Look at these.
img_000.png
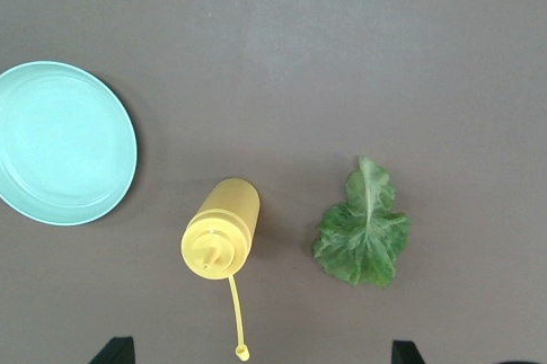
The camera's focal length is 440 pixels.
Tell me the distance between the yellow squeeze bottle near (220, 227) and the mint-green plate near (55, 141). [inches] Approx. 11.4 inches
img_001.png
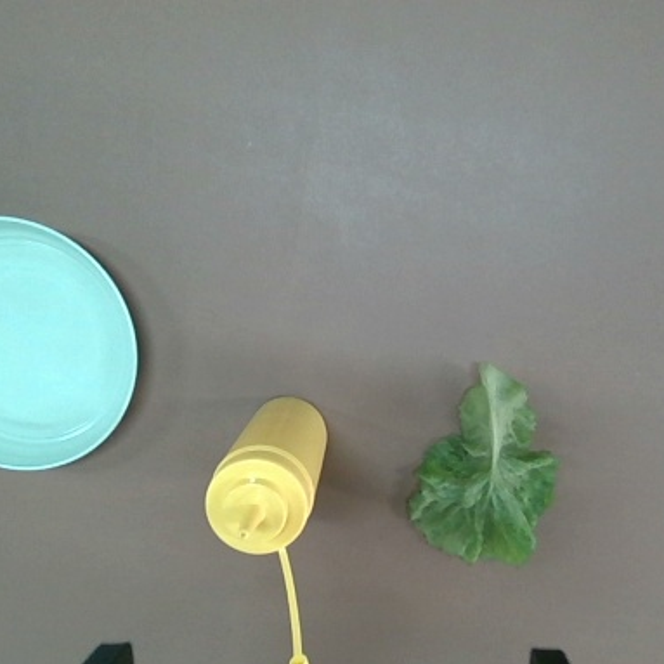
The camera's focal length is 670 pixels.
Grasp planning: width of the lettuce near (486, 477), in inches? Approx. 4.4 inches
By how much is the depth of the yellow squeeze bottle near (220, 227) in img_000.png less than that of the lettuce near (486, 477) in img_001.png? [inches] 5.9 inches
